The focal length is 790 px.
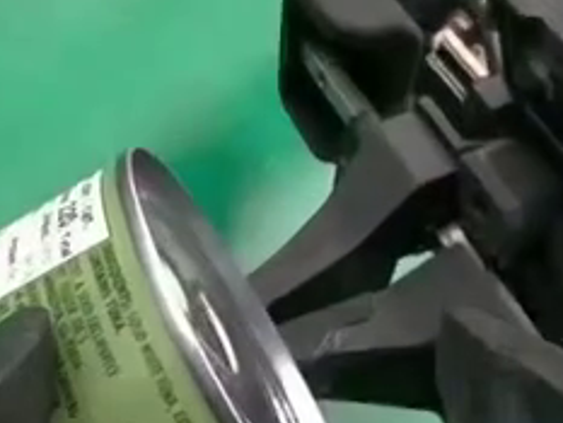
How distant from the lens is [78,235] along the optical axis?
11.1 centimetres

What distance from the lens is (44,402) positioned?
0.09 meters

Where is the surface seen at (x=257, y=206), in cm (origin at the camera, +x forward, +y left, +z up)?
(27.2, 0.9, 0.2)

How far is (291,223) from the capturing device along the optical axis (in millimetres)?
284

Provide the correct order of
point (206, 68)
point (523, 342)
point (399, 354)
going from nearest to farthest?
point (523, 342)
point (399, 354)
point (206, 68)

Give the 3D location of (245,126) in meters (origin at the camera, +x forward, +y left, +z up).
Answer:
(0.297, 0.015, 0.032)

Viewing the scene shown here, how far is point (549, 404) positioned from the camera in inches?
3.28

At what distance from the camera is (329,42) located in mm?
202

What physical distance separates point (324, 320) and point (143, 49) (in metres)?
0.14

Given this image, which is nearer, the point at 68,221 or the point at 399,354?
the point at 68,221

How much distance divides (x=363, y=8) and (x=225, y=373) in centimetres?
12.0

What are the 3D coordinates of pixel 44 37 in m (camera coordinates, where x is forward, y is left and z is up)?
(0.233, 0.073, 0.053)

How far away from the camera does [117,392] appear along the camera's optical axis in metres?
0.10

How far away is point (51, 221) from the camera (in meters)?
0.12

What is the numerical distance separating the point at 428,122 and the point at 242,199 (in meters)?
0.09

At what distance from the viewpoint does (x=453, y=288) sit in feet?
0.56

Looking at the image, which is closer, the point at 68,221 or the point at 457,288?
the point at 68,221

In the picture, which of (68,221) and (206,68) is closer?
(68,221)

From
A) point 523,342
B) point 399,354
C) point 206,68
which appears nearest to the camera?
point 523,342

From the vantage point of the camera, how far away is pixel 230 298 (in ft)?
0.42

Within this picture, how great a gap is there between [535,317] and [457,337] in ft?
0.26

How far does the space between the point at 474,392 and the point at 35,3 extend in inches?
7.62
